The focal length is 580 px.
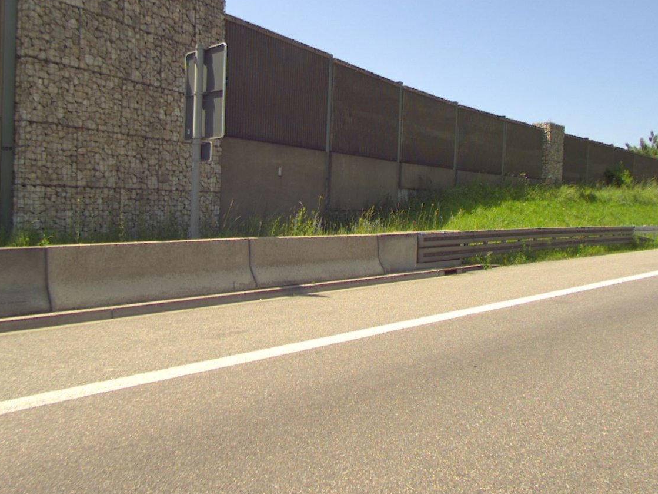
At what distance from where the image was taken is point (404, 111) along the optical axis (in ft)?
71.9

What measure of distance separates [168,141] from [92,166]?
1.98 m

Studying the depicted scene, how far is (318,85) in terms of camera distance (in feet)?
55.0

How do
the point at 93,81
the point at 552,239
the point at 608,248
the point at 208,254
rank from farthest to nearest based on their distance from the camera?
the point at 608,248 → the point at 552,239 → the point at 93,81 → the point at 208,254

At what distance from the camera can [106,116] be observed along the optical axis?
10286 millimetres

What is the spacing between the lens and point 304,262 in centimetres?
1092

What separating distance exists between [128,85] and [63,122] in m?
1.69

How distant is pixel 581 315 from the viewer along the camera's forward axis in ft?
28.3

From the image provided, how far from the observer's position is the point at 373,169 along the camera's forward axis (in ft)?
65.7

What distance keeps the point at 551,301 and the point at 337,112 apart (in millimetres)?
9913

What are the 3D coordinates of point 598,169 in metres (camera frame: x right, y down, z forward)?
(17.35, -4.90, 39.83)

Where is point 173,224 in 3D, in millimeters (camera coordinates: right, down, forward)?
(-3264, -454, 11989)

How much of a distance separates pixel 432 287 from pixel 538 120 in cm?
2578

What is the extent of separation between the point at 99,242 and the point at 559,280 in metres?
9.13

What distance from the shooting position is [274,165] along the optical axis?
15428 millimetres

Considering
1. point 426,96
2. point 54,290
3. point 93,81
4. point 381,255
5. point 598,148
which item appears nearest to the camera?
point 54,290

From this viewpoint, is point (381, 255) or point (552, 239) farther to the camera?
point (552, 239)

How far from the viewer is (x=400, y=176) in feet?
72.4

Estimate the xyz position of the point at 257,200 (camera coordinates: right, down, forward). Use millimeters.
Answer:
(-1853, -1157, 14962)

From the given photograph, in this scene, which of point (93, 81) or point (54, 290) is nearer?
point (54, 290)

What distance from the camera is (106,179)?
34.1 feet

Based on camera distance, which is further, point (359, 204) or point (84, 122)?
point (359, 204)

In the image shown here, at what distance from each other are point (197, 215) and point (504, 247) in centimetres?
861
